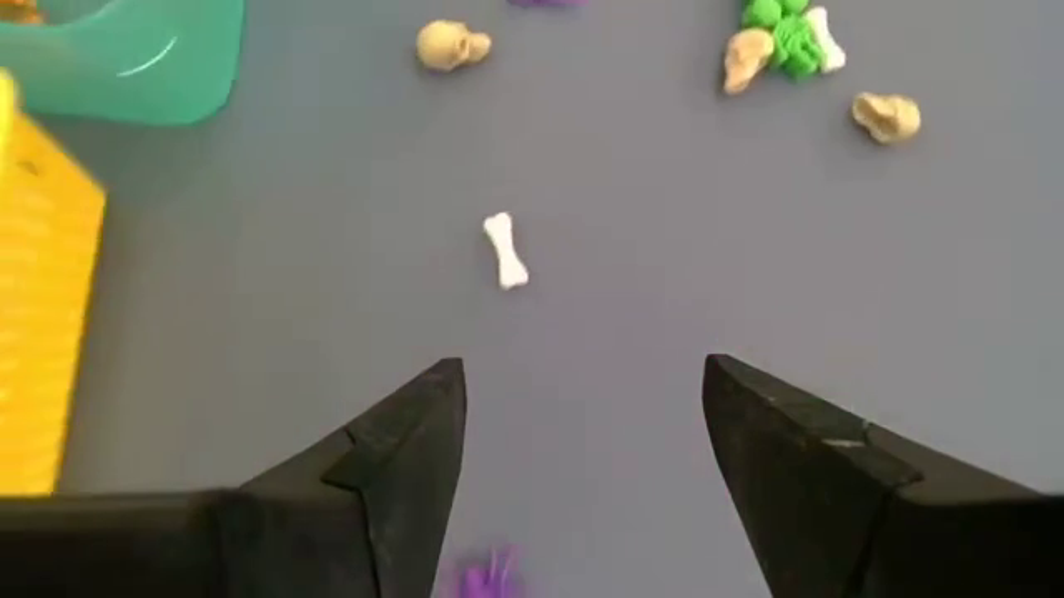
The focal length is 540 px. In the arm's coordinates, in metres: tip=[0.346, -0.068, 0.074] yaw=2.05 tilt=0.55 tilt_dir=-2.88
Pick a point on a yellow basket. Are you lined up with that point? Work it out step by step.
Yellow basket: pixel (50, 191)
Where the gripper would land: (529, 391)
Gap right in the image ≈ -0.133 m
Gap up in the image ≈ 0.051 m
Image right, in the arm's axes = (cos(yaw), sin(yaw)) = (cos(2.05), sin(2.05)) = (-0.461, 0.887)
Image up, in the arm's axes = (-sin(yaw), cos(yaw)) = (-0.887, -0.461)
Move = gap right * image right + gap up * image up = -0.133 * (-0.461, 0.887) + 0.051 * (-0.887, -0.461) = (0.016, -0.141) m
Target = tip + move = (0.346, -0.068) + (0.016, -0.141) = (0.362, -0.209) m
Length of the move = sqrt(0.016^2 + (-0.141)^2) = 0.142 m
Lined up (within 0.02 m)? 0.142 >= 0.02, so no
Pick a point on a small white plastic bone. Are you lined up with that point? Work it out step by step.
Small white plastic bone: pixel (501, 223)
Where the gripper would land: (529, 391)
Gap right in the image ≈ -0.011 m
Gap up in the image ≈ 0.057 m
Image right, in the arm's axes = (cos(yaw), sin(yaw)) = (cos(2.05), sin(2.05)) = (-0.461, 0.887)
Image up, in the arm's axes = (-sin(yaw), cos(yaw)) = (-0.887, -0.461)
Move = gap right * image right + gap up * image up = -0.011 * (-0.461, 0.887) + 0.057 * (-0.887, -0.461) = (-0.045, -0.036) m
Target = tip + move = (0.346, -0.068) + (-0.045, -0.036) = (0.301, -0.104) m
Length of the move = sqrt((-0.045)^2 + (-0.036)^2) = 0.058 m
Lined up (within 0.02 m)? 0.058 >= 0.02, so no
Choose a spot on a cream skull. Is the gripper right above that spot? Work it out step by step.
Cream skull: pixel (453, 47)
Where the gripper would land: (529, 391)
Gap right in the image ≈ -0.030 m
Gap up in the image ≈ 0.115 m
Image right, in the arm's axes = (cos(yaw), sin(yaw)) = (cos(2.05), sin(2.05)) = (-0.461, 0.887)
Image up, in the arm's axes = (-sin(yaw), cos(yaw)) = (-0.887, -0.461)
Move = gap right * image right + gap up * image up = -0.030 * (-0.461, 0.887) + 0.115 * (-0.887, -0.461) = (-0.088, -0.080) m
Target = tip + move = (0.346, -0.068) + (-0.088, -0.080) = (0.258, -0.148) m
Length of the move = sqrt((-0.088)^2 + (-0.080)^2) = 0.119 m
Lined up (within 0.02 m)? 0.119 >= 0.02, so no
